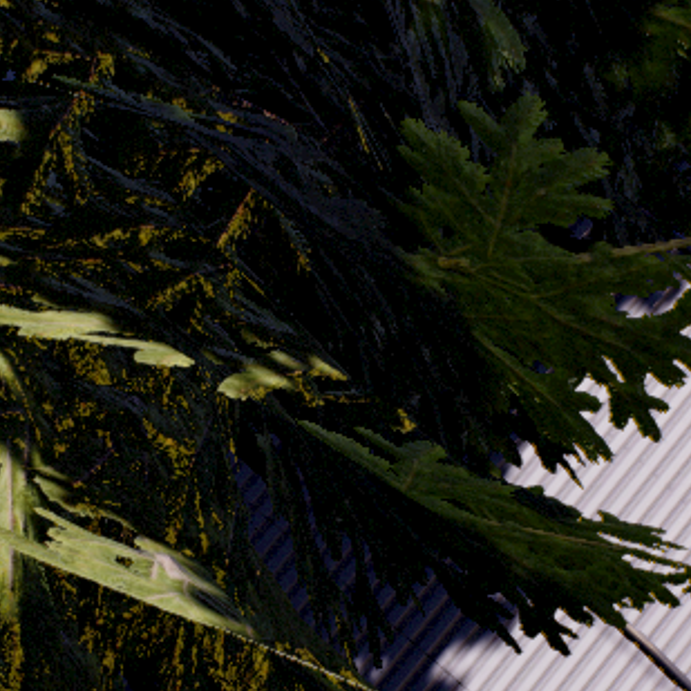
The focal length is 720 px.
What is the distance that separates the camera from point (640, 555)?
3.30 m

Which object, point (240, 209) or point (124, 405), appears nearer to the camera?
point (124, 405)

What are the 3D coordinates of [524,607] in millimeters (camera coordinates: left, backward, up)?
(-694, -2850, -1052)

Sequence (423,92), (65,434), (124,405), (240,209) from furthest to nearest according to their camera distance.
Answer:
(240,209), (423,92), (124,405), (65,434)

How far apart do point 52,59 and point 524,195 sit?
2.54 meters

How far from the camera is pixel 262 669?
10.8 feet

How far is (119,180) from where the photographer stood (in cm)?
406

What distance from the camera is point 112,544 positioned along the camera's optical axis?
2.20 metres

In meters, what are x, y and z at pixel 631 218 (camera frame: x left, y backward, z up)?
(-1.58, -4.57, 0.68)

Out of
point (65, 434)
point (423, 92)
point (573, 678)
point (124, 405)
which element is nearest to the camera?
point (65, 434)

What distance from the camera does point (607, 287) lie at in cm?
274

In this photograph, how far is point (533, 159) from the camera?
229cm

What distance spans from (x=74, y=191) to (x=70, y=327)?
116 cm

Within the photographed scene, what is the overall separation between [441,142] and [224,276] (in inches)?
61.3

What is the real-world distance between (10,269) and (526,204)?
6.63 feet

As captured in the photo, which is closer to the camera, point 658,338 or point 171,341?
point 658,338

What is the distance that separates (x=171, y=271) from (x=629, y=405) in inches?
79.1

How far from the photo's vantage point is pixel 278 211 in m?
4.54

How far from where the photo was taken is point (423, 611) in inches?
220

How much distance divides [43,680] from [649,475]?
564 centimetres

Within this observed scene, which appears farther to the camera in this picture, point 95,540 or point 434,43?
point 434,43

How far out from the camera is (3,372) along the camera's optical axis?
8.71ft

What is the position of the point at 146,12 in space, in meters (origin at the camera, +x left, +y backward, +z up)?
(1.15, -4.22, 1.83)
